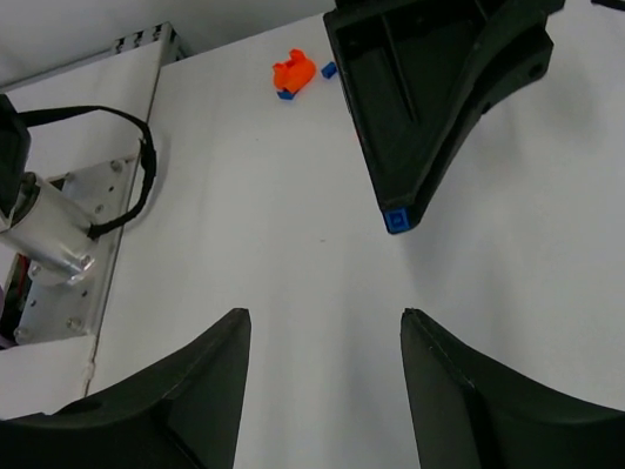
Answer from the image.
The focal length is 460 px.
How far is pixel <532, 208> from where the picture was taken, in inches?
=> 12.7
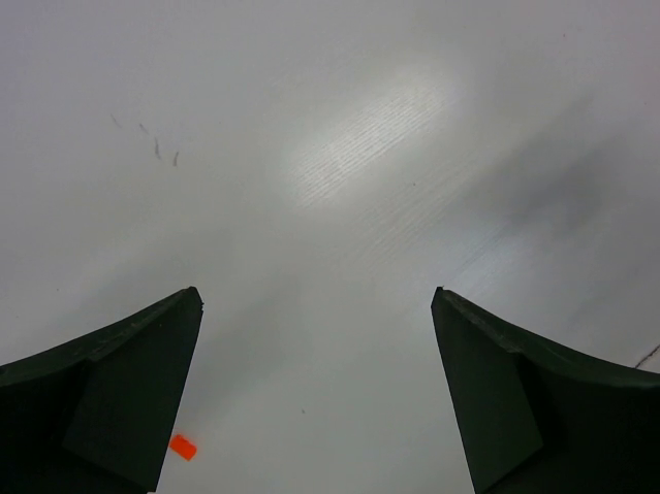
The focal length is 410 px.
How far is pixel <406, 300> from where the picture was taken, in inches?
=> 15.5
